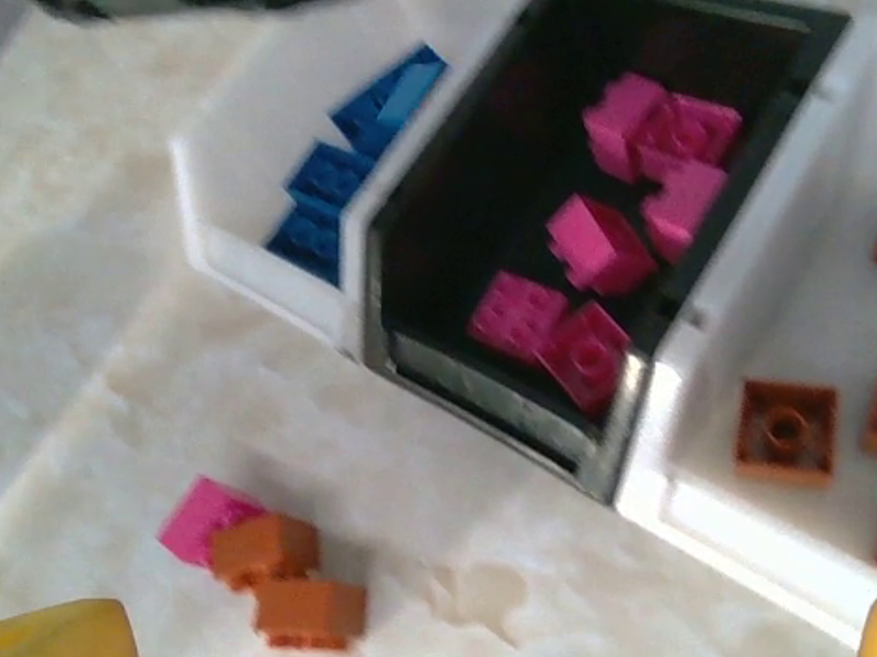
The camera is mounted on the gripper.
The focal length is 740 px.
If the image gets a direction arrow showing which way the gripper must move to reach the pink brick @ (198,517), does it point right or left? left
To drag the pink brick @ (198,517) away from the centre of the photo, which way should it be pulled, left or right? left
